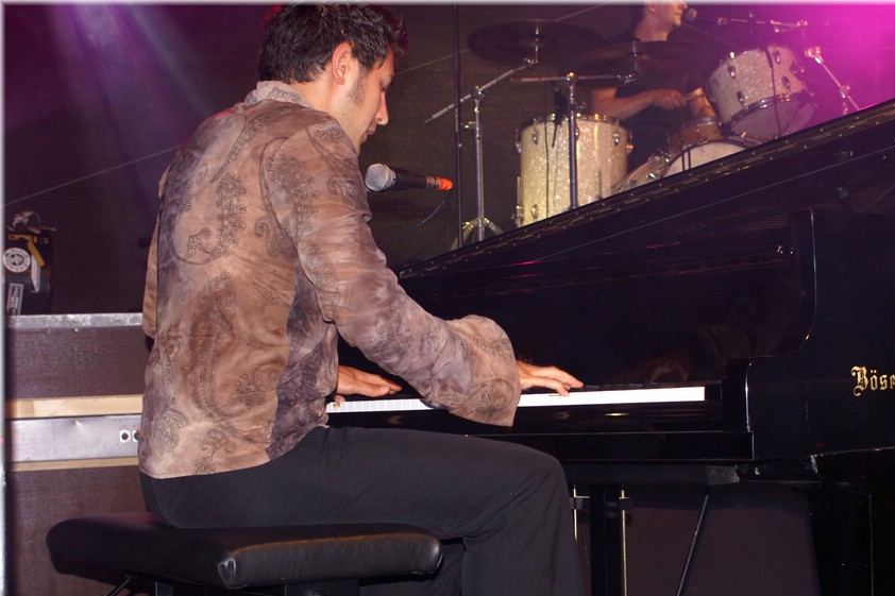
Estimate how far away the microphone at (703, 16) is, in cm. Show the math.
Edge pixels: (683, 14), (730, 18)
Real size across the line of sight ≈ 17.6 cm
Size in pixels = √((730 - 683)² + (18 - 14)²) = 47 px
Focal length ≈ 1570 px
Depth = focal length · real size / size in pixels = 1570 · 17.6 / 47 = 587.9 cm
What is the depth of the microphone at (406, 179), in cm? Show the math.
Edge pixels: (364, 183), (452, 180)
Real size across the line of sight ≈ 15.5 cm
Size in pixels = √((452 - 364)² + (183 - 180)²) = 88 px
Depth = focal length · real size / size in pixels = 1570 · 15.5 / 88 = 276.5 cm
